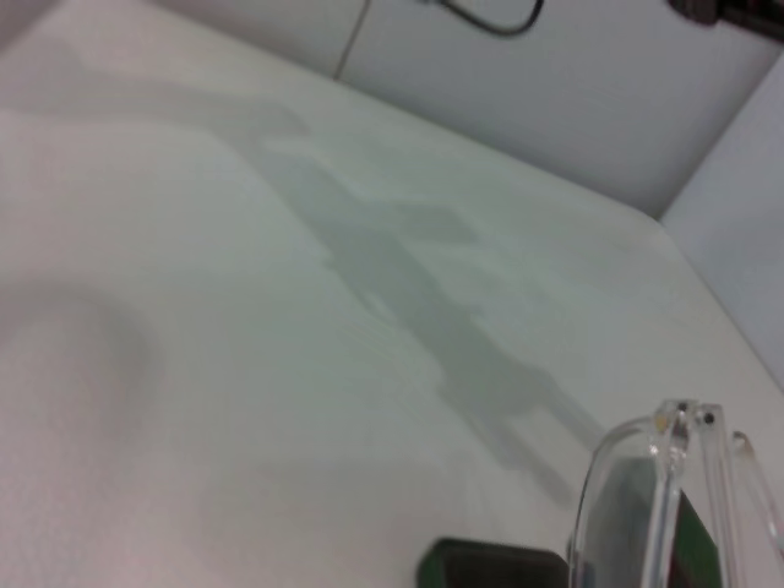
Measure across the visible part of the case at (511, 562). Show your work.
Physical size ≈ 5.9 cm
Edges: (419, 562), (565, 562)
Size in pixels = 565 - 419 = 146 px
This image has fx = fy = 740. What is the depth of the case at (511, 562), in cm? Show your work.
Depth = focal length × physical size / size in pixels = 740 × 5.9 / 146 = 29.9 cm
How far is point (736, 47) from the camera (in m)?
0.697
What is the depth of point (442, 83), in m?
0.712
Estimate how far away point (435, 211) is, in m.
0.575
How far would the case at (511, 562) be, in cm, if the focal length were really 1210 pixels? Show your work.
Depth = focal length × physical size / size in pixels = 1210 × 5.9 / 146 = 48.9 cm
